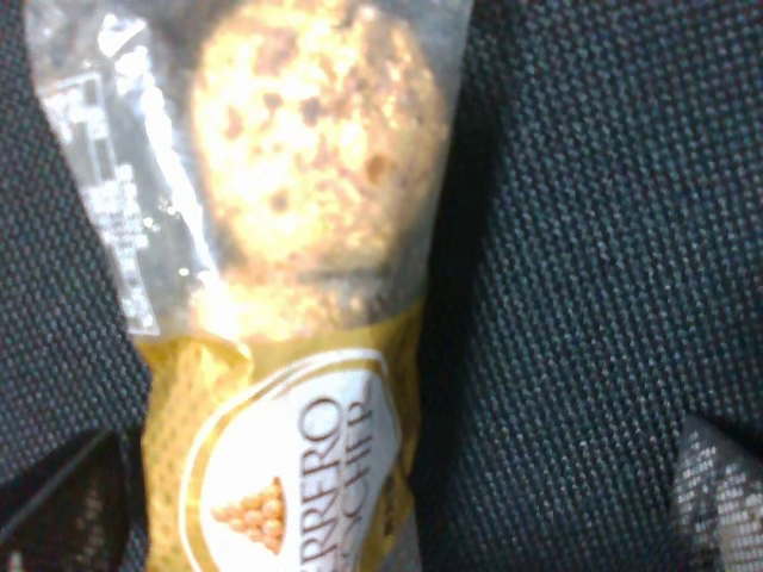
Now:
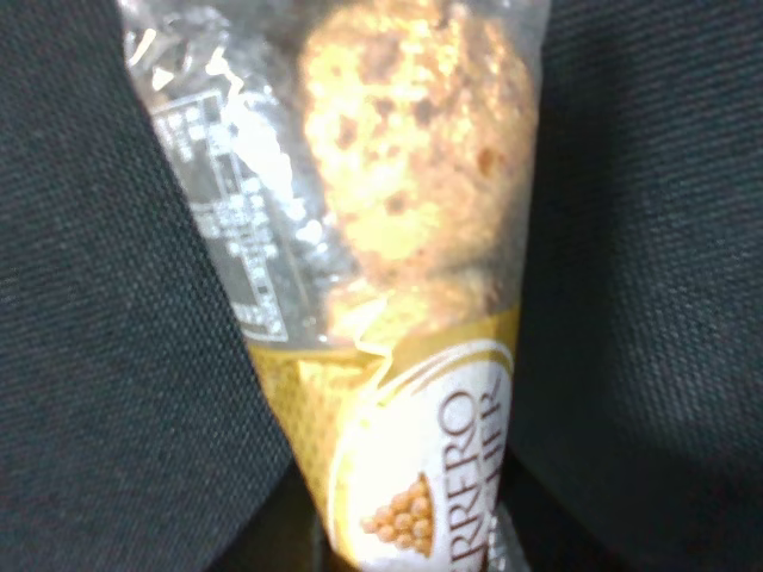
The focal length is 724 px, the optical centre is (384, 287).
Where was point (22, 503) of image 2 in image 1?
out of view
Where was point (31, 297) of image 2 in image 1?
out of view
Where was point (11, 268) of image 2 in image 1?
out of view
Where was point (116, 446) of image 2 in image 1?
hidden
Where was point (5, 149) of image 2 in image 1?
out of view
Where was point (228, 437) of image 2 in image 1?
hidden
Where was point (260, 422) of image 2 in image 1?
hidden
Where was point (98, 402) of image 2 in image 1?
[9, 464]
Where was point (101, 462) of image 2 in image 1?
hidden
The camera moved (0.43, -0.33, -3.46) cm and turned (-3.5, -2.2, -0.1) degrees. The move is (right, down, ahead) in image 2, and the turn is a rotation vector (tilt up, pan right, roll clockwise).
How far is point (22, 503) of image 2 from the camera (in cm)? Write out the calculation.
Same point in image 1: out of view, so can't triangulate
Depth by eye ≈ 18.5 cm
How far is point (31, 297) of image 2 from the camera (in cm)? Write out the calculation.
Same point in image 1: out of view, so can't triangulate
Depth by eye ≈ 16.4 cm
